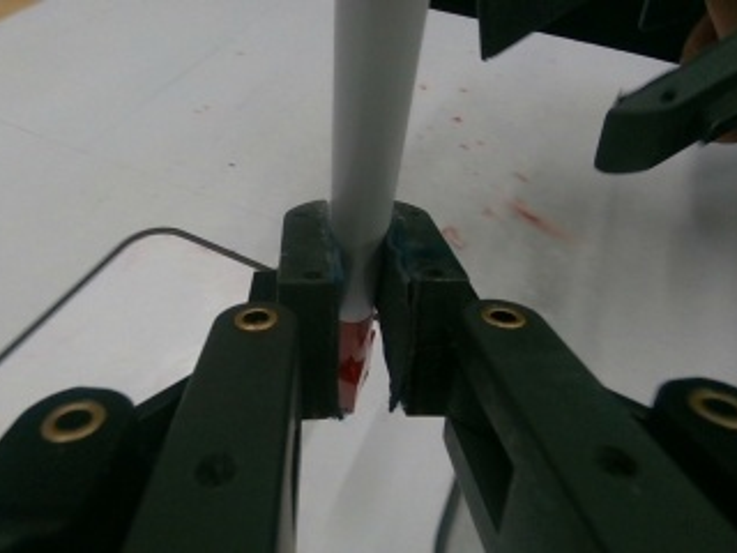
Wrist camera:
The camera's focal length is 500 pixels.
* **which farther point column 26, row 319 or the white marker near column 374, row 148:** point column 26, row 319
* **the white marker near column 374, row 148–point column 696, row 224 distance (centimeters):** 25.2
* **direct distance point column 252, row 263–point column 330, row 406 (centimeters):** 13.7
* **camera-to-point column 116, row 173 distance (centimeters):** 24.1
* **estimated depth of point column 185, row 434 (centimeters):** 5.3
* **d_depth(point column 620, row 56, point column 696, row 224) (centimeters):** 12.2
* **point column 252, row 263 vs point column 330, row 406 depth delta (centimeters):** 12.7
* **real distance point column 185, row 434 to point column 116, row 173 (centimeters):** 22.7
